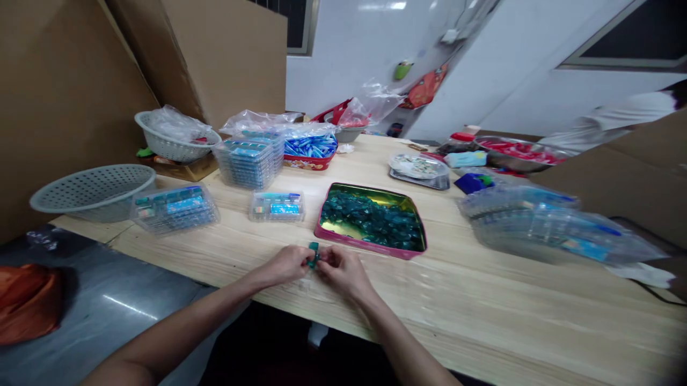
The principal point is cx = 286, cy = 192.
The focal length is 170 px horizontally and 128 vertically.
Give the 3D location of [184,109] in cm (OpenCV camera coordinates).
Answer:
(-37.7, -41.0, 62.1)

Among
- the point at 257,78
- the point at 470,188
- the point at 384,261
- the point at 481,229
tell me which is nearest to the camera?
the point at 384,261

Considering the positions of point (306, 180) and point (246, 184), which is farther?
point (306, 180)

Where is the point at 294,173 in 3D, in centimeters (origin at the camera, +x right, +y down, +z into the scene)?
(3.2, -10.1, 67.2)

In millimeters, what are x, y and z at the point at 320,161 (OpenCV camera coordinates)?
(134, -162, 663)

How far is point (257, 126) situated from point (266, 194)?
48.7 cm

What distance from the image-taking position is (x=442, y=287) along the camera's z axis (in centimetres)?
34.9

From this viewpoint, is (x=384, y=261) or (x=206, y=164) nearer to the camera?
(x=384, y=261)

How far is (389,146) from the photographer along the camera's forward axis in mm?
970

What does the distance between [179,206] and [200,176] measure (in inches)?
10.92

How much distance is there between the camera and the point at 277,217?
0.451 m

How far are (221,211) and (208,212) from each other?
0.082 m

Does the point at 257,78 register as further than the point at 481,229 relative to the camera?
Yes

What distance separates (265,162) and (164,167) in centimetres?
37.8

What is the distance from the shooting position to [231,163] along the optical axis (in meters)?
0.500

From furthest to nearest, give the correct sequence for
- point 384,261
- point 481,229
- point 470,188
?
point 470,188, point 481,229, point 384,261

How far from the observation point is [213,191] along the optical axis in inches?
22.46

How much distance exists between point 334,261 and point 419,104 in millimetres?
1832

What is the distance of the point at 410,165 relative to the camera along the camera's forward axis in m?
0.753

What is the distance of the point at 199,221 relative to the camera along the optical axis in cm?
41.3

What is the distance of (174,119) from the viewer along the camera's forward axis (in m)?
0.478

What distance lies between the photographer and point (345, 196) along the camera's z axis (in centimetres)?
52.2

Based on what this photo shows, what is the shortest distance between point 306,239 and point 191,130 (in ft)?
1.853
